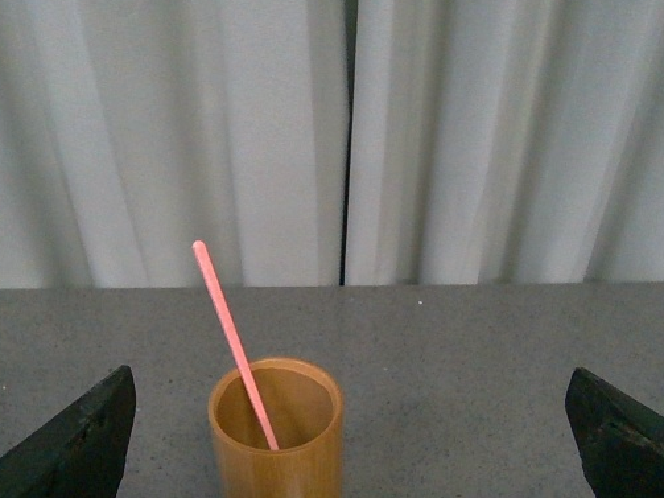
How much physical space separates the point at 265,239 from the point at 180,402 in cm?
22.9

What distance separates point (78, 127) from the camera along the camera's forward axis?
1.794 ft

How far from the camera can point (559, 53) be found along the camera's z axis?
0.581 meters

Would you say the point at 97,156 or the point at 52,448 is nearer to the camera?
the point at 52,448

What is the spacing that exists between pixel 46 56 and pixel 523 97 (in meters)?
0.499

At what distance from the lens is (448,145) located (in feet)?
2.007

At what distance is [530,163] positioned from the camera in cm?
64.0

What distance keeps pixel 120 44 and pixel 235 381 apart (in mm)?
370

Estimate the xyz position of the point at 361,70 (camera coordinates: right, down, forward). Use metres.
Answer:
(0.029, -0.184, 0.552)

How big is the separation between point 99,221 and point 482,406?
0.466 m

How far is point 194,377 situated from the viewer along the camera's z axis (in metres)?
0.507

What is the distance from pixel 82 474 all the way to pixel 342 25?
21.34 inches

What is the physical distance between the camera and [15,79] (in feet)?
1.833

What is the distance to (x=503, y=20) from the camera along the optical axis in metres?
0.531

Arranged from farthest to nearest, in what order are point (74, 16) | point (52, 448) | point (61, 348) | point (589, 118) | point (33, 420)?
1. point (589, 118)
2. point (61, 348)
3. point (74, 16)
4. point (33, 420)
5. point (52, 448)

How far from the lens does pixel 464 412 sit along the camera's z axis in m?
0.474

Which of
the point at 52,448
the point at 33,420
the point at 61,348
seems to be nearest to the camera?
the point at 52,448

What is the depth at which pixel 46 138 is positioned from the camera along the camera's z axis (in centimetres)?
58.9

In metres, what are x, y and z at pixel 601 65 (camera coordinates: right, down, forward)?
(0.279, -0.191, 0.567)

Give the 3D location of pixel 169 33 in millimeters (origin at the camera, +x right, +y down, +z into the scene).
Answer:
(-167, -221, 534)

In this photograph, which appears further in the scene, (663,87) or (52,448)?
(663,87)

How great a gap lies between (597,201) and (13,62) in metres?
0.672

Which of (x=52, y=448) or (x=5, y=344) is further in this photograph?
(x=5, y=344)
